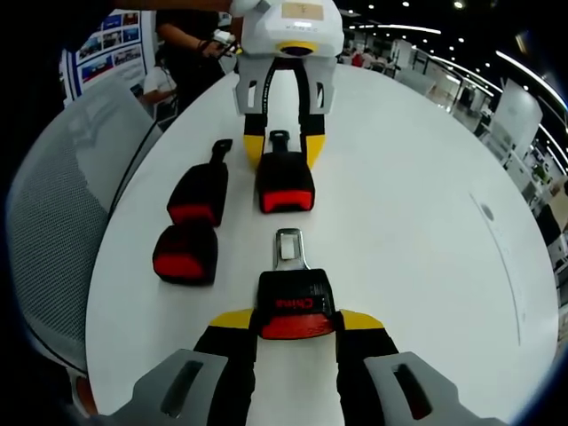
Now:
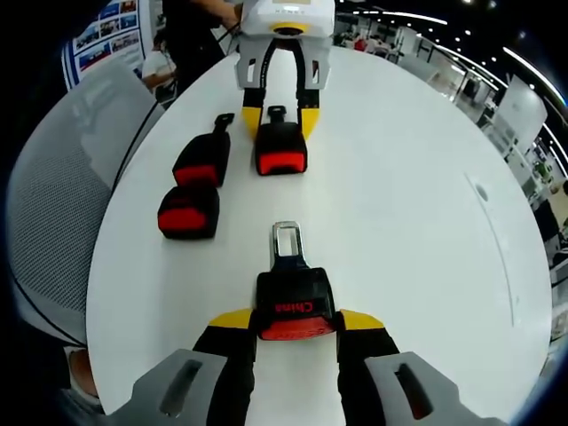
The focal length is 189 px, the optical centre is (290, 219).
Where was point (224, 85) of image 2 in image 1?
[223, 107]
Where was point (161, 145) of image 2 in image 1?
[157, 172]
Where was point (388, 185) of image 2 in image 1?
[397, 217]
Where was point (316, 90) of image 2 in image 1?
[321, 115]
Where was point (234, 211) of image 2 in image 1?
[234, 254]
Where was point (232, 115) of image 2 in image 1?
[230, 142]
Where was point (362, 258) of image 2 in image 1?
[371, 302]
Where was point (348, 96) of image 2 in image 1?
[351, 117]
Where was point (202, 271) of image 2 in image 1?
[202, 318]
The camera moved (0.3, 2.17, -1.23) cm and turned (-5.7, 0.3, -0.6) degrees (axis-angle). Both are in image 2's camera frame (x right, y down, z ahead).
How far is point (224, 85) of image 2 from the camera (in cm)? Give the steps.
In image 1: (223, 107)
Lens distortion: too large to triangulate
Depth by eye ≈ 34.1 cm
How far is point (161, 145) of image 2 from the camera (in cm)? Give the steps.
In image 1: (157, 172)
Lens distortion: too large to triangulate
Depth by eye ≈ 22.4 cm
